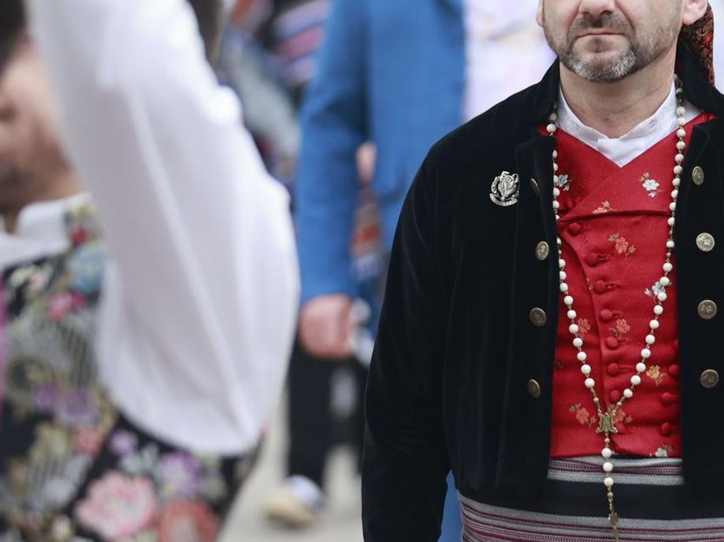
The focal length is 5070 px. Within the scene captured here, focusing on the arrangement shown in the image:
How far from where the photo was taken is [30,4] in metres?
4.35

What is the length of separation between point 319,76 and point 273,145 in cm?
571

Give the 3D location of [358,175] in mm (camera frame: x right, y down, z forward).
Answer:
(-7, -208, 11006)

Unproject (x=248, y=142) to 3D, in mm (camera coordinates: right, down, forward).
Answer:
(-105, -119, 4697)

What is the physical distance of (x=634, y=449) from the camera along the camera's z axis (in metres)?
6.16

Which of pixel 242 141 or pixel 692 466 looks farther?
pixel 692 466

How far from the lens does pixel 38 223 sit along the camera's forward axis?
4849 mm

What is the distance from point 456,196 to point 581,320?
302mm

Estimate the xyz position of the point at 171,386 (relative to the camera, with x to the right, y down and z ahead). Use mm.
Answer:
(-172, 104, 4575)

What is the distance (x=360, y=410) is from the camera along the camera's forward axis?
17.5 metres

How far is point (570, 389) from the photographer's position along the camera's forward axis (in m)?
6.22

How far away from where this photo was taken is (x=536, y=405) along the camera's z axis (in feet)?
20.2

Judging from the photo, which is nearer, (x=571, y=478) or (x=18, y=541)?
(x=18, y=541)

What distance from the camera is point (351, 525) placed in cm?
1642

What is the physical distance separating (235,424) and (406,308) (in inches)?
75.1

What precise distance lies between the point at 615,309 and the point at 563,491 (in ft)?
0.77

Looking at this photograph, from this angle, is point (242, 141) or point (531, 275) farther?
point (531, 275)

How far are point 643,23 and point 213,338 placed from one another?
6.17 feet

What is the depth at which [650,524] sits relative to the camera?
612cm

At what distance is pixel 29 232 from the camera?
486 cm

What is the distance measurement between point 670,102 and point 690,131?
0.38 feet
